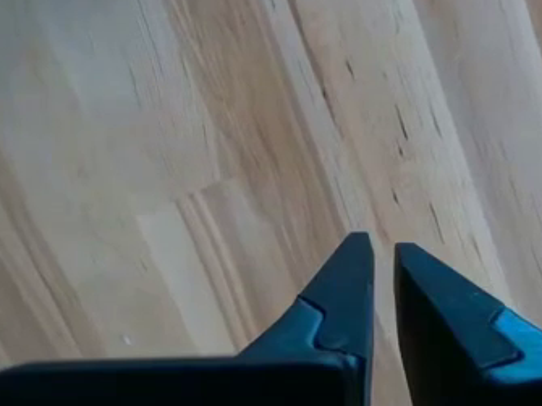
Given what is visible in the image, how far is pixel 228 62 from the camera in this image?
0.667ft

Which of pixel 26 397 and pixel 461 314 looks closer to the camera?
pixel 26 397

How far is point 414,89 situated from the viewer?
0.20 meters

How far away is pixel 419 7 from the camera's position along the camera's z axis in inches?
7.71

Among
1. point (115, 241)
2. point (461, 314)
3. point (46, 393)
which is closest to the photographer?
point (46, 393)

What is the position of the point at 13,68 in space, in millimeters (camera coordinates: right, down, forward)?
(-94, -50, 206)

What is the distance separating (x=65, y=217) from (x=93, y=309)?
40mm

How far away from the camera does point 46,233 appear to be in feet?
0.72

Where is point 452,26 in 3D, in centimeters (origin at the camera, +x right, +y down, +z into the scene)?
(7.2, -7.0, 19.7)

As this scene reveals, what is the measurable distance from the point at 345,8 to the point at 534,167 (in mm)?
103

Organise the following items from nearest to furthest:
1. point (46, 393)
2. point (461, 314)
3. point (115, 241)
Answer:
point (46, 393), point (461, 314), point (115, 241)

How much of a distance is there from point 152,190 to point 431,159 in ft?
0.37

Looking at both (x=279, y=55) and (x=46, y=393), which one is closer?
(x=46, y=393)

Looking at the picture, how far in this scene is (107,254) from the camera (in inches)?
8.76

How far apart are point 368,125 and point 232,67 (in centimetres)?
5.8

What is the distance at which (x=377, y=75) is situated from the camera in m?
0.20

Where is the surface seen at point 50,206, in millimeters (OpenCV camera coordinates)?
(-84, 1, 218)

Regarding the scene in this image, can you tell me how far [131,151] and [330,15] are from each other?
93mm

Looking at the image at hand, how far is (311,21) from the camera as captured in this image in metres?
0.20

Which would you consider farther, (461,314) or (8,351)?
(8,351)

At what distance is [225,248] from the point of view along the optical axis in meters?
0.22

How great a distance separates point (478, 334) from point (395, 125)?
0.15 m

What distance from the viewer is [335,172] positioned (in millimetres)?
212
